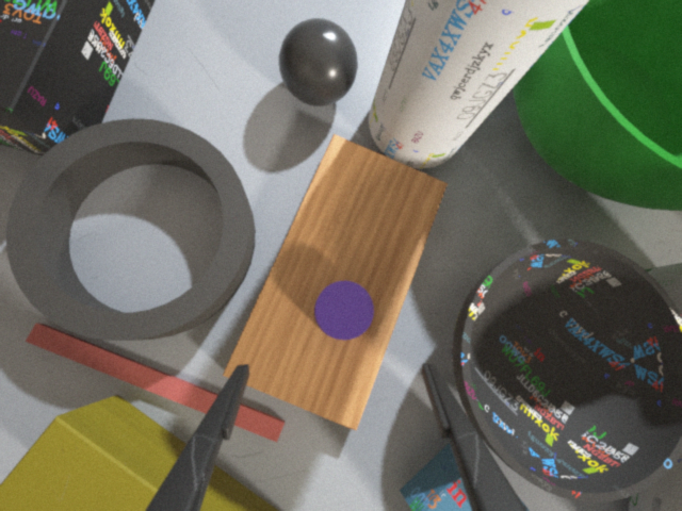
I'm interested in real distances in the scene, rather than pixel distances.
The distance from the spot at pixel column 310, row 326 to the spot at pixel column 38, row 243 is 11.9 centimeters.
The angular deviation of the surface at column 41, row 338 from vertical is 90°.
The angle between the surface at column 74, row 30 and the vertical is 0°.
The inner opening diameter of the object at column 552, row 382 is 9.7 centimeters.
